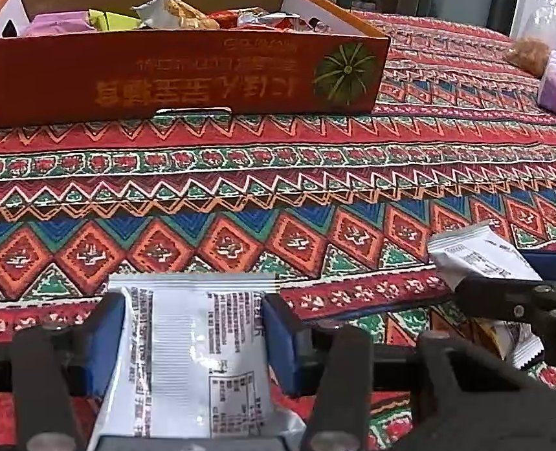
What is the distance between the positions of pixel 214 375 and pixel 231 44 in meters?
0.257

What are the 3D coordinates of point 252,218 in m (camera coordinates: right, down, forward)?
(-0.014, -0.004, 0.266)

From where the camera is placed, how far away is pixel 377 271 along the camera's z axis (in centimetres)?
24.7

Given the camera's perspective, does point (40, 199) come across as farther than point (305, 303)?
Yes

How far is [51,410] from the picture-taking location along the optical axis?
0.065 meters

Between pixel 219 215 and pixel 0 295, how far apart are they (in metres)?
0.123

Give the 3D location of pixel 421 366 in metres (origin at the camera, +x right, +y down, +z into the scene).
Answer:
(0.030, 0.029, 0.093)

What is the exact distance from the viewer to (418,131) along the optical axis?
1.293 ft

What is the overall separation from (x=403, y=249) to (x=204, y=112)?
0.182m

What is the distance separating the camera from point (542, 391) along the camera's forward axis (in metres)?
0.072

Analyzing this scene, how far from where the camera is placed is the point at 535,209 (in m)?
0.324

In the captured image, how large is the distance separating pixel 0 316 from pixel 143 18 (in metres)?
0.310

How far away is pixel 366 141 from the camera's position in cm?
36.3

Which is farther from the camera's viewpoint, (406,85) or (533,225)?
(406,85)

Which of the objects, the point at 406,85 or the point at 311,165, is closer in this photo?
the point at 311,165

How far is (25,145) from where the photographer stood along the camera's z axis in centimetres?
28.7

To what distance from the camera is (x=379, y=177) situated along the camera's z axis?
324 mm
